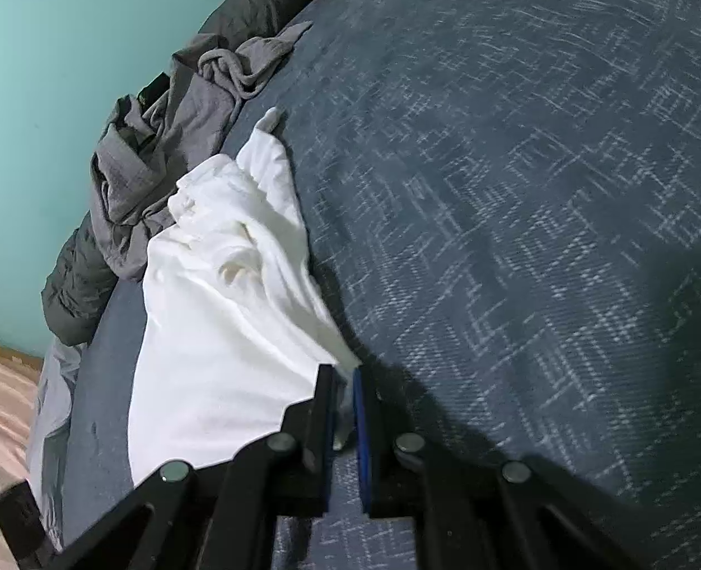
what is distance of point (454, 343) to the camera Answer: 108 mm
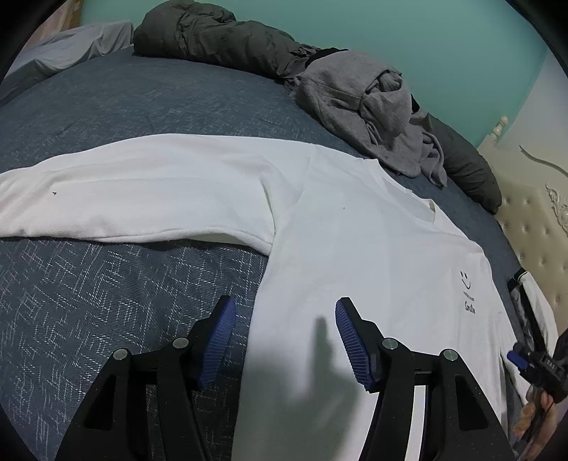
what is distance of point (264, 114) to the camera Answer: 339 mm
